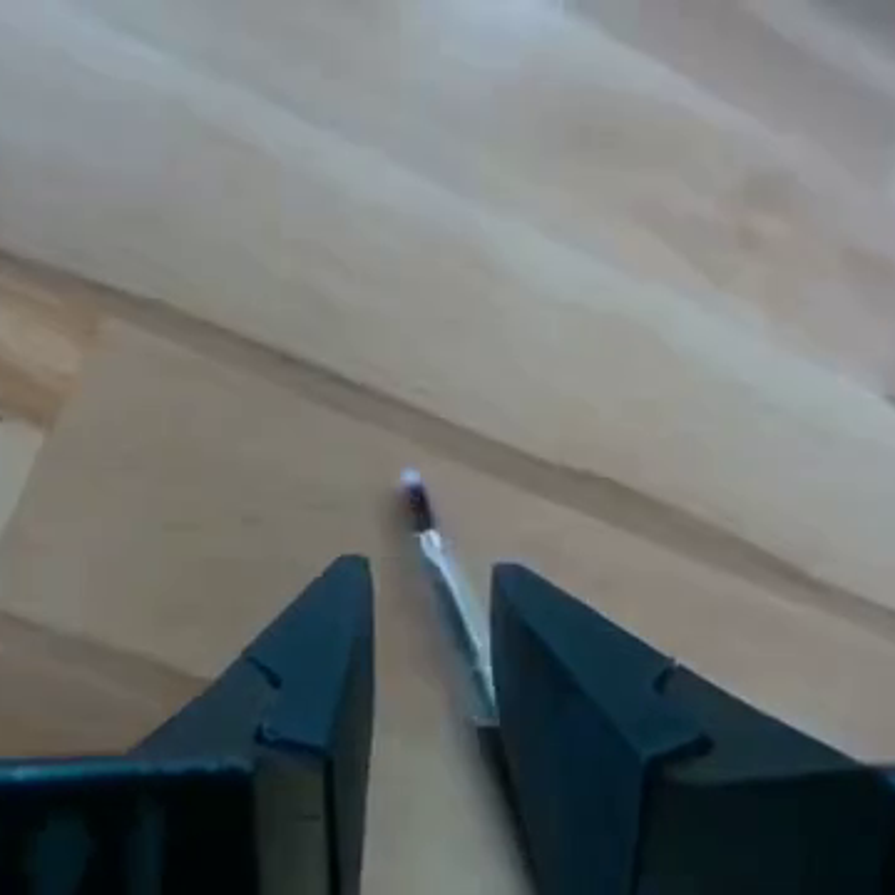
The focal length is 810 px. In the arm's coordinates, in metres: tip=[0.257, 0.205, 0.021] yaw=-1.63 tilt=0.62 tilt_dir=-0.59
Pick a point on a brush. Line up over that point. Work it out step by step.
Brush: pixel (441, 578)
Spot straight below the gripper: (412, 595)
Gap right in the picture ≈ 0.005 m
Gap up in the picture ≈ 0.002 m
Picture right, in the arm's axes = (cos(yaw), sin(yaw)) = (cos(-1.63), sin(-1.63)) = (-0.059, -0.998)
Picture up, in the arm's axes = (-sin(yaw), cos(yaw)) = (0.998, -0.059)
Move = gap right × picture right + gap up × picture up = 0.005 × (-0.059, -0.998) + 0.002 × (0.998, -0.059) = (0.002, -0.005) m
Target = tip + move = (0.257, 0.205) + (0.002, -0.005) = (0.259, 0.200) m
Distance to move = √(0.002² + (-0.005)²) = 0.005 m
Lined up before moving (within 0.02 m)? 0.005 < 0.02, so yes
